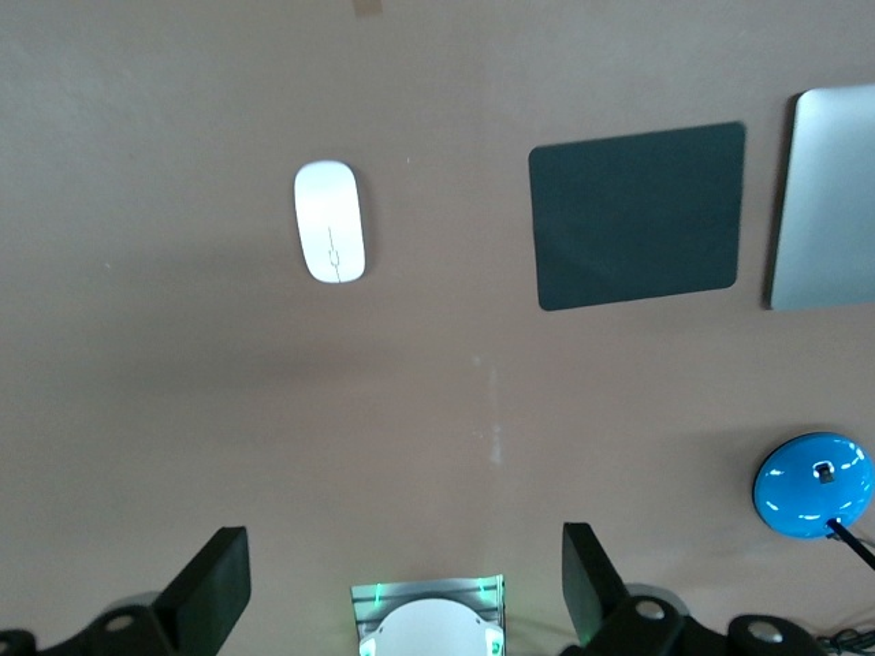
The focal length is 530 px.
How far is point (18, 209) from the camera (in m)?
0.49
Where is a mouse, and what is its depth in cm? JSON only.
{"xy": [326, 192], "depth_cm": 48.8}
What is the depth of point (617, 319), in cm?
55.2
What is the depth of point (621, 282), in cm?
53.9
